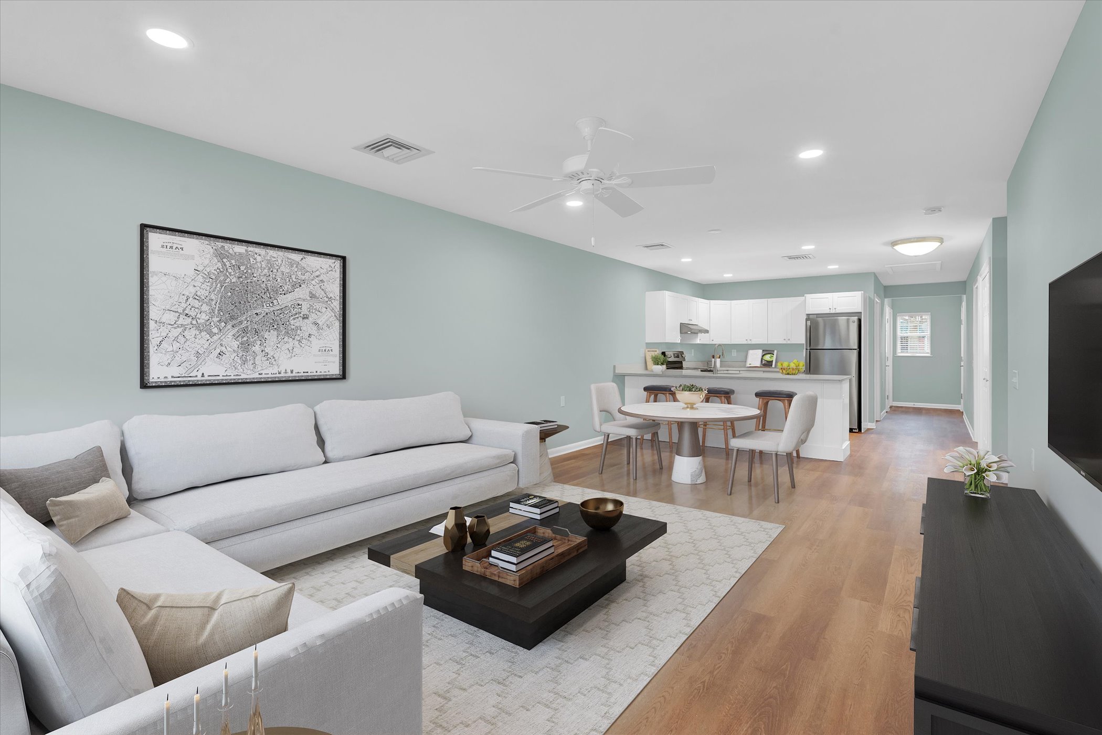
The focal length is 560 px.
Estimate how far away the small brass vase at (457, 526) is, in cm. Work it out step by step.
Edges: (455, 506), (455, 551)
True span ~ 19.7 cm
Span in pixels = 551 - 506 = 45 px
Depth = focal length * true span / span in pixels = 560 * 19.7 / 45 = 245.2 cm
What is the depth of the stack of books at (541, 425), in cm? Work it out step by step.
Edges: (524, 423), (557, 423)
True span ~ 30.7 cm
Span in pixels = 557 - 524 = 33 px
Depth = focal length * true span / span in pixels = 560 * 30.7 / 33 = 521.0 cm
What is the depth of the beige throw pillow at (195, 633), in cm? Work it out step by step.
Edges: (116, 602), (294, 595)
True span ~ 39.2 cm
Span in pixels = sqrt((294 - 116)**2 + (602 - 595)**2) = 178 px
Depth = focal length * true span / span in pixels = 560 * 39.2 / 178 = 123.3 cm
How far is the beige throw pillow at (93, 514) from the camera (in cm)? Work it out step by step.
Edges: (55, 524), (120, 491)
True span ~ 29.7 cm
Span in pixels = sqrt((120 - 55)**2 + (524 - 491)**2) = 73 px
Depth = focal length * true span / span in pixels = 560 * 29.7 / 73 = 227.8 cm
